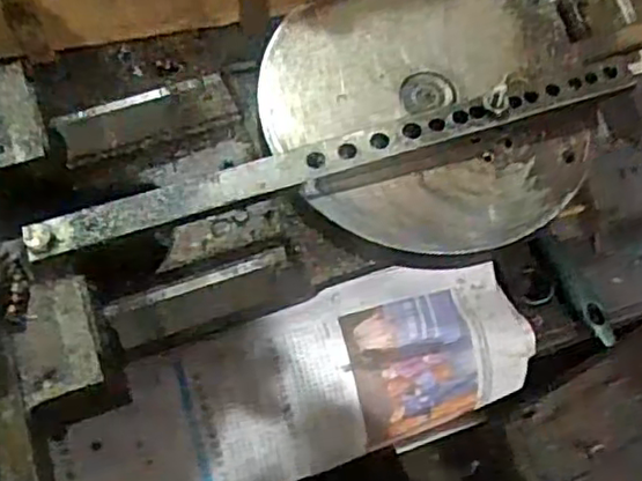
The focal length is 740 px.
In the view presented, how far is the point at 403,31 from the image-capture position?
1.432 ft

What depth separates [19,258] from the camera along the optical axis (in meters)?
0.368

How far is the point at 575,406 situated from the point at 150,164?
955mm

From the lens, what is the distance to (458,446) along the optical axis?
1.175 m

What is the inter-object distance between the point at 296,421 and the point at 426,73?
0.229 meters

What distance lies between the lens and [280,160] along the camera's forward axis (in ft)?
1.261

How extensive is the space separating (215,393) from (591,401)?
0.892m

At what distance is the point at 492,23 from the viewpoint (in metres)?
0.443

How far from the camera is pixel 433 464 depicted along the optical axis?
115.5cm

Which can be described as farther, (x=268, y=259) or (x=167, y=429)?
(x=167, y=429)

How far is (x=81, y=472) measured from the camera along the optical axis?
449mm

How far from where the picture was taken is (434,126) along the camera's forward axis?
1.301 feet

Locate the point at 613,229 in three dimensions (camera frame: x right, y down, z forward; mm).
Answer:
(215, -8, 550)

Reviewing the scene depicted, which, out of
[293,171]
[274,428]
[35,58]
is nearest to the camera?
[293,171]

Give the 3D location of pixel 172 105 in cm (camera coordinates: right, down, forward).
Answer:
(-8.7, -7.9, 43.1)

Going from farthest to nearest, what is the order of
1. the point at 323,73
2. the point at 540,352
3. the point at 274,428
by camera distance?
the point at 540,352
the point at 274,428
the point at 323,73

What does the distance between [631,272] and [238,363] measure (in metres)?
0.286

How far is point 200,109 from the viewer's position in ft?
1.429

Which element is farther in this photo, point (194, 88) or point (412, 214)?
point (194, 88)

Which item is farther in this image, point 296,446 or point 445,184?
point 296,446

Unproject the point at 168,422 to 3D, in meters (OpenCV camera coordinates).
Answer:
(-0.095, 0.113, 0.456)

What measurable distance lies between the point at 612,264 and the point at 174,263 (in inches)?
12.44

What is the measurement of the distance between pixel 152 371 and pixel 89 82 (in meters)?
0.252
